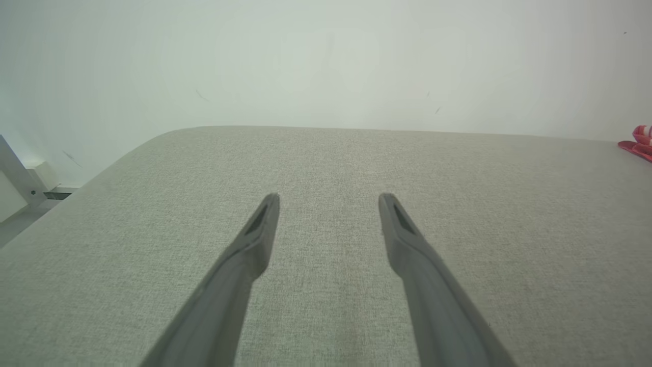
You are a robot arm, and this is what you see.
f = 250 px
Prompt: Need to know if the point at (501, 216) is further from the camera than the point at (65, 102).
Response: no

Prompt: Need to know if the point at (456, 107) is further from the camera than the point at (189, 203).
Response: yes

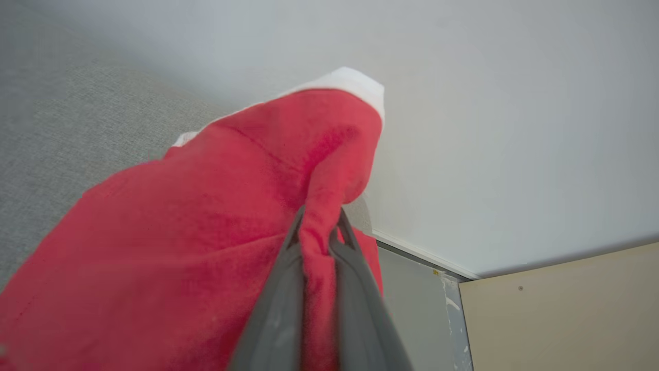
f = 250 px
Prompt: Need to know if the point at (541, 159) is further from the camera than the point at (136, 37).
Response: yes

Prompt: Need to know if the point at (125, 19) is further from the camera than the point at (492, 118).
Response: no

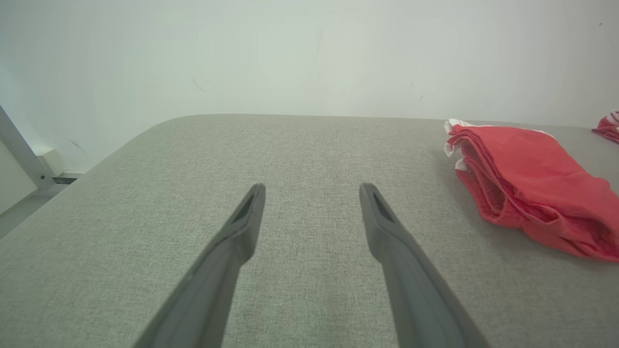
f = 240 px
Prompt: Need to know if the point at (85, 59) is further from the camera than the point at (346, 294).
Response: yes

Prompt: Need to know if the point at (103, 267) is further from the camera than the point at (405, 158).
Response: no

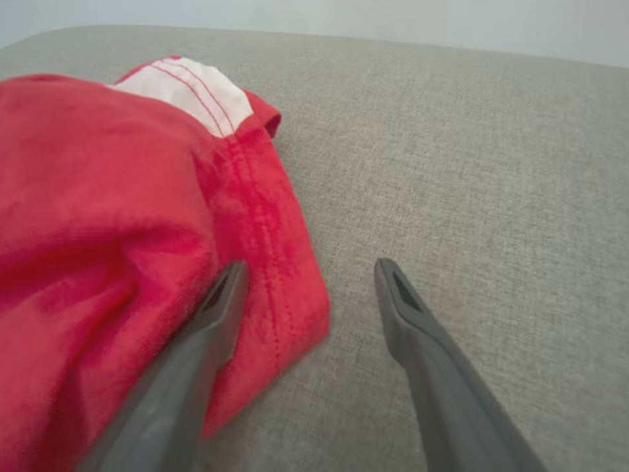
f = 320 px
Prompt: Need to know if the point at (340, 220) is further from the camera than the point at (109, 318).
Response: yes

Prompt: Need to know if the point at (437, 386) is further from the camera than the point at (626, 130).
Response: no

